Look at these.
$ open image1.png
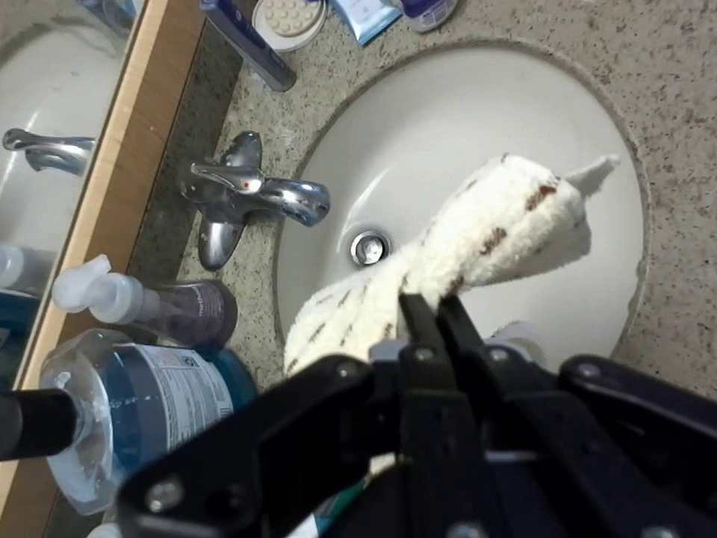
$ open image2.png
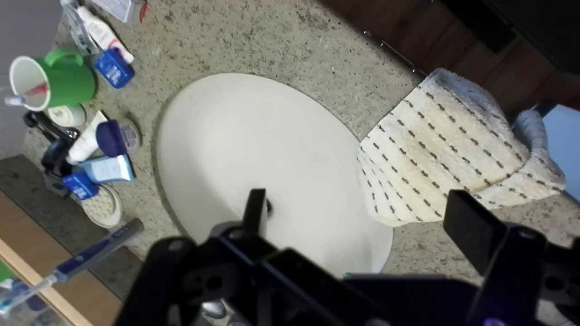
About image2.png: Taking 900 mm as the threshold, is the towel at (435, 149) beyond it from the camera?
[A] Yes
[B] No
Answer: B
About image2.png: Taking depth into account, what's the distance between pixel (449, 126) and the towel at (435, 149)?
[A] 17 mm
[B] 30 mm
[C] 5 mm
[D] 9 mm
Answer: B
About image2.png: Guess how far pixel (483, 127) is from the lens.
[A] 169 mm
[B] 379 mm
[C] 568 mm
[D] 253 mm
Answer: B
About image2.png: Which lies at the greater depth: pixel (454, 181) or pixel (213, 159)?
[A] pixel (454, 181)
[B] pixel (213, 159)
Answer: B
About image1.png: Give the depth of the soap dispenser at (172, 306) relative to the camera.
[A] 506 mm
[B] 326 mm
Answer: A
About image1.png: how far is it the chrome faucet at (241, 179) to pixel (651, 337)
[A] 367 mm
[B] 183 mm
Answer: A
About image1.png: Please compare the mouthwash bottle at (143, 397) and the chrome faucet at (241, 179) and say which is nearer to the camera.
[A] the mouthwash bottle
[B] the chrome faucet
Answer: A
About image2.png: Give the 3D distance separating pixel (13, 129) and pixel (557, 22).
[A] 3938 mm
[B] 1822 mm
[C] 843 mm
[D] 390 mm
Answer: C
